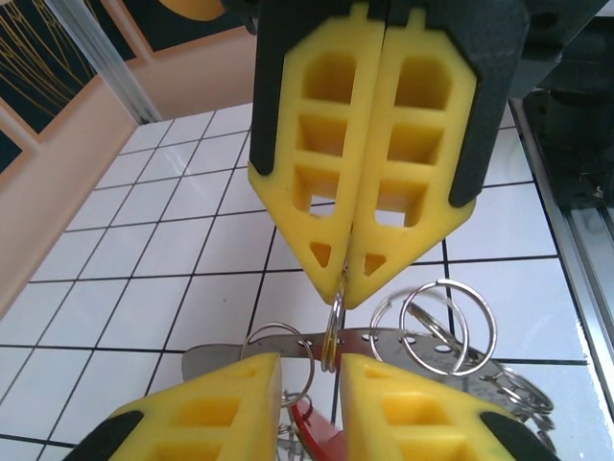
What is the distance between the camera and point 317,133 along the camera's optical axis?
0.090 m

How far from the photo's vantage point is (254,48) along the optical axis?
2.374ft

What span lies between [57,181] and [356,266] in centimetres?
74.8

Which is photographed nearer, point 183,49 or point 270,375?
point 270,375

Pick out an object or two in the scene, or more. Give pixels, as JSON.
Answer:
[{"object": "red tag", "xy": [315, 430]}]

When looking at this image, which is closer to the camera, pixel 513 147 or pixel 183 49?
pixel 513 147

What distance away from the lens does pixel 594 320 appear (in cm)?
30.3

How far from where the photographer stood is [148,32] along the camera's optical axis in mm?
735

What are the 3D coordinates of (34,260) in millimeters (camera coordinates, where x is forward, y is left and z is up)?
(600, 433, -45)

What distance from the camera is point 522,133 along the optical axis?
459mm

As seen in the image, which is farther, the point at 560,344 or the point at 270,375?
the point at 560,344

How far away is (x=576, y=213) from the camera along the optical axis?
1.211 feet

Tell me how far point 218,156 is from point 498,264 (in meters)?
0.459

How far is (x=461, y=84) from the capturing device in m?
0.077

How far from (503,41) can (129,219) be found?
61.1cm

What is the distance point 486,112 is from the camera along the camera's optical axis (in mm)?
77

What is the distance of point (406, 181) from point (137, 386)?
16.05 inches

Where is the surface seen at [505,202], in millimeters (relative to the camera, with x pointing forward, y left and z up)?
(402, -213, 32)
